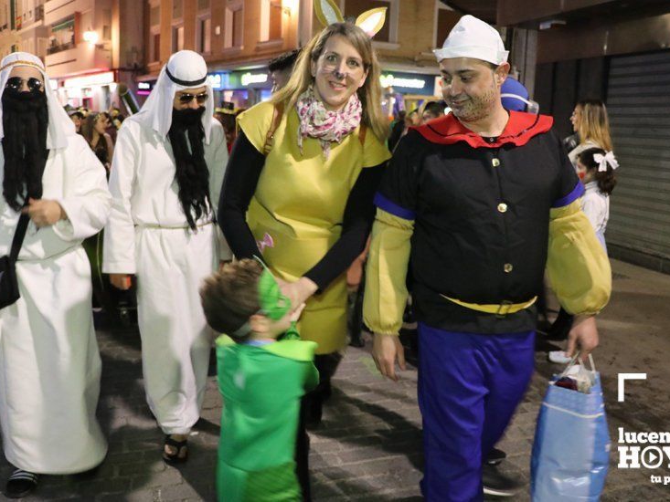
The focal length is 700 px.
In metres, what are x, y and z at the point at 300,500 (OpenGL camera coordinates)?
(-0.14, -1.00, -2.78)

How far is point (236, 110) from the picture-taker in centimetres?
1007

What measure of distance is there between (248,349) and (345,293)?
104 cm

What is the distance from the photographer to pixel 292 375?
2619 mm

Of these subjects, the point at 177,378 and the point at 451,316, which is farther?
the point at 177,378

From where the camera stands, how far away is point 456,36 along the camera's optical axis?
2684mm

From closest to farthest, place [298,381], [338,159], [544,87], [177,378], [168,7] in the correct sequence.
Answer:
[298,381]
[338,159]
[177,378]
[544,87]
[168,7]

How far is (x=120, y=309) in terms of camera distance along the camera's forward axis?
17.4 feet

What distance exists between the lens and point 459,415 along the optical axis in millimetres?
2797

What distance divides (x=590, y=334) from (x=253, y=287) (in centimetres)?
141

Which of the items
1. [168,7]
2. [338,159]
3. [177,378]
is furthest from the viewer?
[168,7]

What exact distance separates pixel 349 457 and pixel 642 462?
169 centimetres

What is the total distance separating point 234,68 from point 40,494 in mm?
22574

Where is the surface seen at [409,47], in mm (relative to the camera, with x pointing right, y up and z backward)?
(2350, 6411, -21891)

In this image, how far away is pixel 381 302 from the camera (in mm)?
2839

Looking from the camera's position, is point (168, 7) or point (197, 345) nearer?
point (197, 345)

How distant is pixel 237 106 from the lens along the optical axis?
78.0 ft

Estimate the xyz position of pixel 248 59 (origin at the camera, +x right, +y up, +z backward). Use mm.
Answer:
(-2933, 6464, -23481)

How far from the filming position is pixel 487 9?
14.7 m

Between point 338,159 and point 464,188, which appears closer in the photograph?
point 464,188

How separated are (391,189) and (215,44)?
80.5 feet

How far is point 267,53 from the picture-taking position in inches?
885

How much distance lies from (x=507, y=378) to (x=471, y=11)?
45.4 feet
